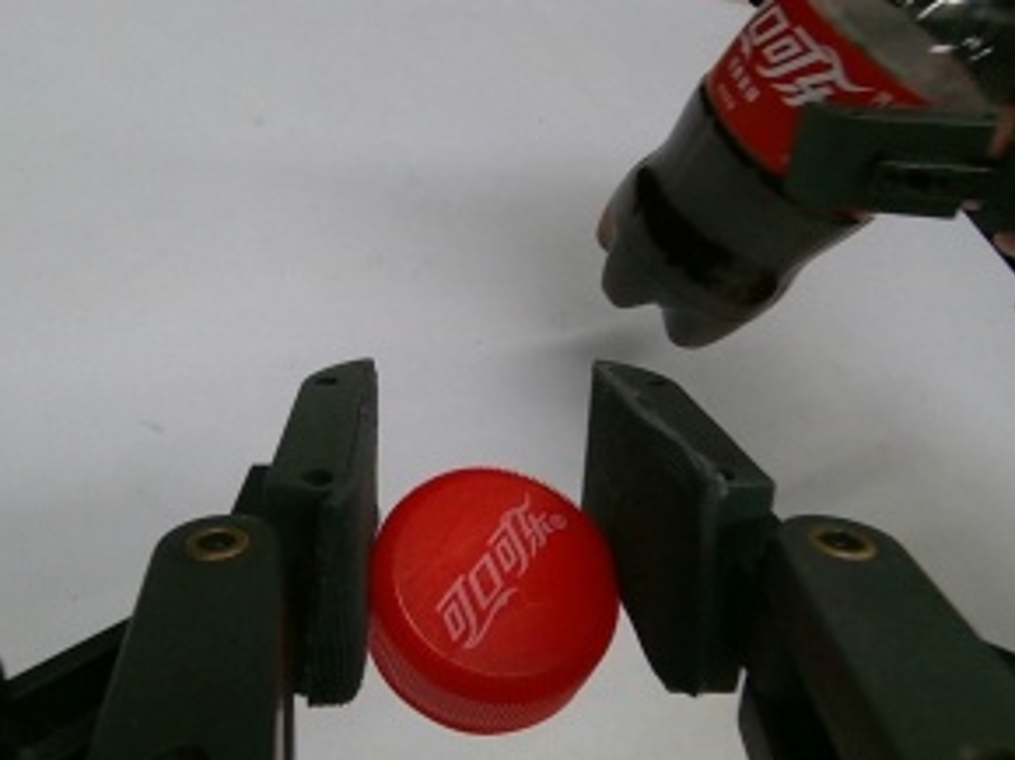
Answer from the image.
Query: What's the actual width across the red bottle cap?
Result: roughly 30 millimeters
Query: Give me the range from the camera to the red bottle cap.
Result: roughly 88 millimeters
